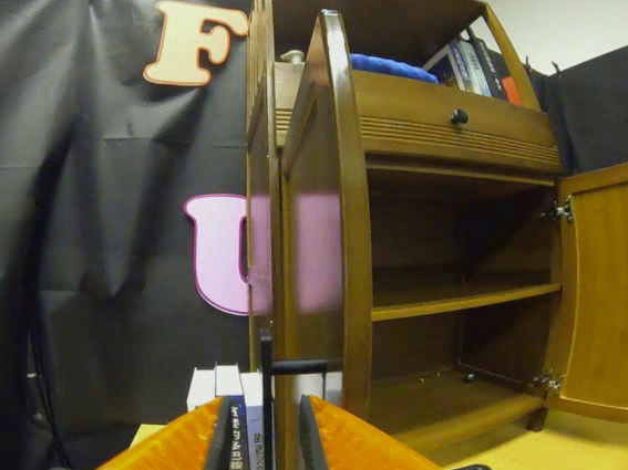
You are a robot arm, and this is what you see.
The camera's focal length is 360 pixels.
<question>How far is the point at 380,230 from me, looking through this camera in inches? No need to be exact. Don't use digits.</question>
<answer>thirty-two inches</answer>
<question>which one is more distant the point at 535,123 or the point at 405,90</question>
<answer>the point at 535,123</answer>
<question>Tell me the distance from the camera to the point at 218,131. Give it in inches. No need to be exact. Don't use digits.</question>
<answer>thirty inches</answer>
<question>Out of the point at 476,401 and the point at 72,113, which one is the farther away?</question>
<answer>the point at 476,401</answer>
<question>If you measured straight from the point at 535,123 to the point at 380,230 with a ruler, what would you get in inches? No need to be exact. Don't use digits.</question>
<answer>seventeen inches</answer>
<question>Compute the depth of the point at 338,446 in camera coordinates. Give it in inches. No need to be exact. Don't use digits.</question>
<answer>four inches</answer>
